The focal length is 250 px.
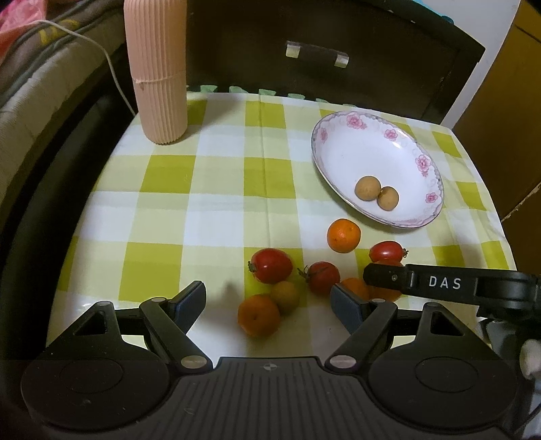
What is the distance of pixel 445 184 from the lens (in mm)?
319

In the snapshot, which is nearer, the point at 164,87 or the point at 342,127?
the point at 164,87

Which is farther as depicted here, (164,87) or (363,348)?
(164,87)

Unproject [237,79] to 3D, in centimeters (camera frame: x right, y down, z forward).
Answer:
(-5.1, -23.0, 33.7)

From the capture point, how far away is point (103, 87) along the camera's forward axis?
24.8 cm

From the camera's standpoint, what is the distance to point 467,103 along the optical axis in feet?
2.215

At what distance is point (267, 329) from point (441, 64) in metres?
0.452

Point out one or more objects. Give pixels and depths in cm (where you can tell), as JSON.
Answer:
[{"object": "white cable", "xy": [106, 55]}, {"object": "metal handle", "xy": [316, 54], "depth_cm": 28.5}, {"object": "white flowered plate", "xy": [325, 135], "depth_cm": 29.4}, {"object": "tall pink ribbed cylinder", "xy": [157, 74], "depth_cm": 18.8}]

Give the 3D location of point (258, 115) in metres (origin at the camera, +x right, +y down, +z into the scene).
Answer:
(-0.016, -0.156, 0.323)

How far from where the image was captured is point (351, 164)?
0.296 m

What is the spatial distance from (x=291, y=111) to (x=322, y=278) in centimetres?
24.9

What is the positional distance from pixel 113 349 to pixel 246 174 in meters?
0.234

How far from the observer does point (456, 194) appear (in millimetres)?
313

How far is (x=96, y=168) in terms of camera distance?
24.1 cm

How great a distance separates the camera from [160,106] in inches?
8.74

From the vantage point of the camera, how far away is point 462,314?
0.735 ft

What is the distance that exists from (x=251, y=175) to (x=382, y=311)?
21.4 cm

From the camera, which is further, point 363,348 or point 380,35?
point 380,35
